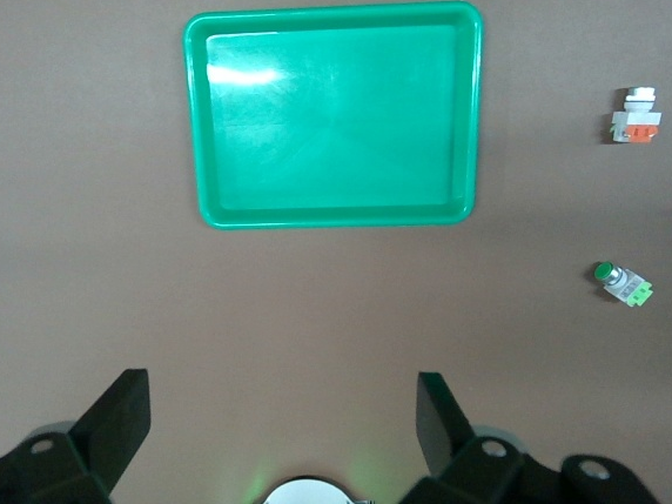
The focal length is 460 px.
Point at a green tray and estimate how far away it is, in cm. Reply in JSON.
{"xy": [333, 219], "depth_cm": 56.7}
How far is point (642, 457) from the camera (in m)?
0.665
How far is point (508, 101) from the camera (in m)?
0.543
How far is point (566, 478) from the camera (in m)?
0.096
